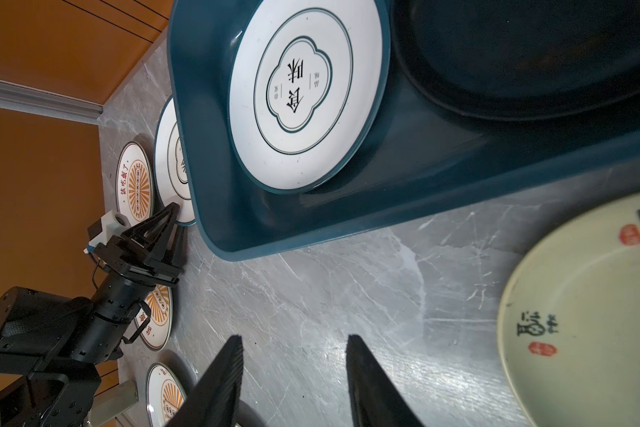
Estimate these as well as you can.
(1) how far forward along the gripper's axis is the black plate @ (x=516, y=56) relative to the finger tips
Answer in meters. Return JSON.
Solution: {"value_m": 0.084}
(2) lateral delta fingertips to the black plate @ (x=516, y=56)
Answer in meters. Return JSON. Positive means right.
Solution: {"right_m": 0.119}
